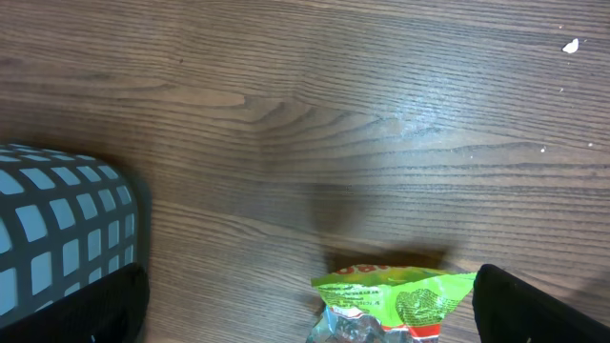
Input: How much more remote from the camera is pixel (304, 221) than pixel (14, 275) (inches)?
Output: approximately 5.6 inches
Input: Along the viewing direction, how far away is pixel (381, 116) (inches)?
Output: approximately 11.4 inches
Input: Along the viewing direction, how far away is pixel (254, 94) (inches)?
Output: approximately 11.9 inches
